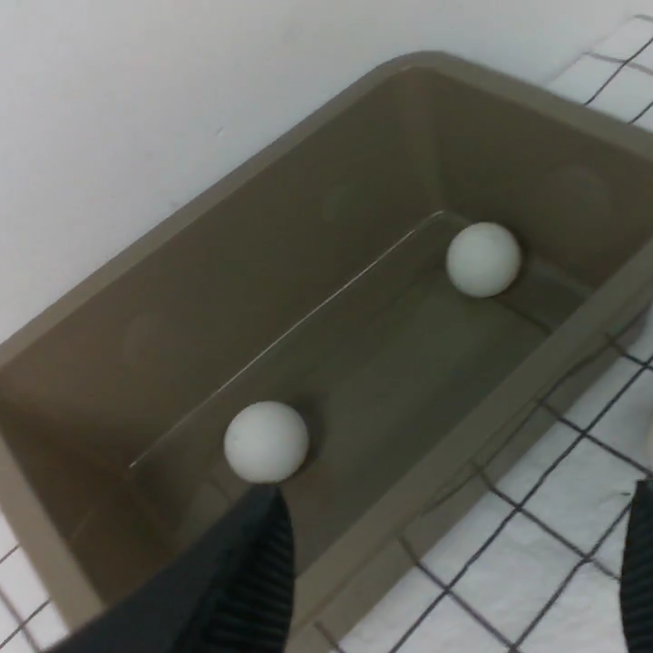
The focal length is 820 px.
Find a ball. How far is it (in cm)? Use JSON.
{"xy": [268, 443], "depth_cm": 39.3}
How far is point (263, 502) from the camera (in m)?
0.107
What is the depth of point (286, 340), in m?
0.461
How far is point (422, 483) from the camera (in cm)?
29.6
